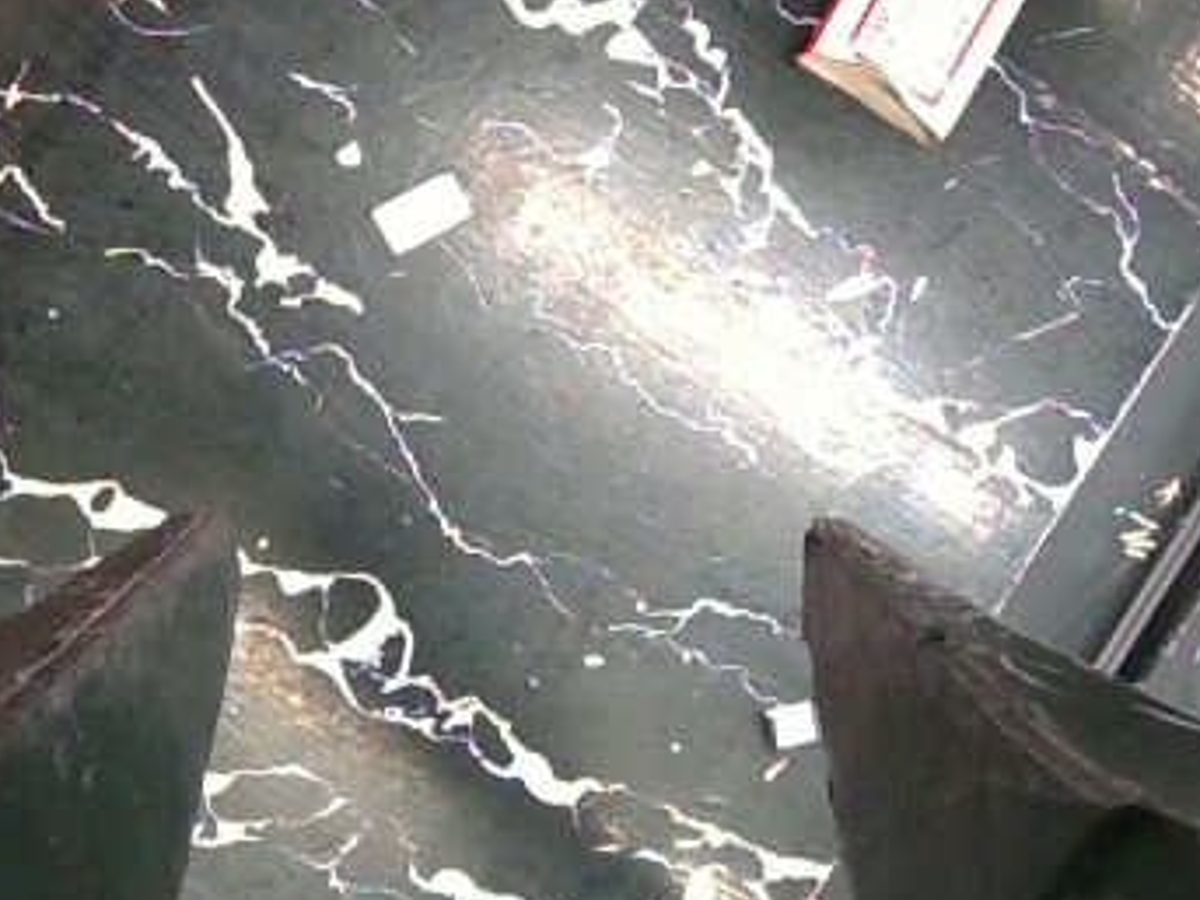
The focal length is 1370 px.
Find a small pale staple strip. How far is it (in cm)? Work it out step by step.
Pixel: (428, 211)
Edge pixels: (383, 233), (465, 192)
Span in the image = √((465 - 383)² + (233 - 192)²) = 92 px
Actual span ≈ 2.1 cm
Distance from the camera = focal length × actual span / span in the image = 1370 × 2.1 / 92 = 31.3 cm
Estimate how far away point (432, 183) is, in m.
0.320
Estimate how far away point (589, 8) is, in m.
0.323
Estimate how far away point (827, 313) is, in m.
0.334
